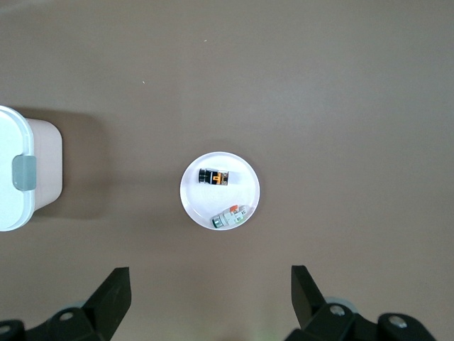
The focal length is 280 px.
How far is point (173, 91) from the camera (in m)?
0.625
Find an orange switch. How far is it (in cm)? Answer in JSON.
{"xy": [214, 177], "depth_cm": 61.3}
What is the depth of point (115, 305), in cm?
13.0
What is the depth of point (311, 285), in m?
0.126
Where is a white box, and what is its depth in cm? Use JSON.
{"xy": [21, 170], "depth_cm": 49.8}
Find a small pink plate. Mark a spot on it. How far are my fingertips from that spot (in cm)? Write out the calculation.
Where the fingertips would meet: pixel (210, 271), depth ~ 16.4 cm
Small pink plate: pixel (245, 186), depth ~ 64.5 cm
Forward = object depth - fingertip depth = 64.5 - 16.4 = 48.1 cm
Right of the fingertips ~ 5.1 cm
Down from the fingertips ~ -2.5 cm
Total distance = sqrt(forward**2 + right**2 + down**2) = sqrt(48.1**2 + 5.1**2 + (-2.5)**2) = 48.4 cm
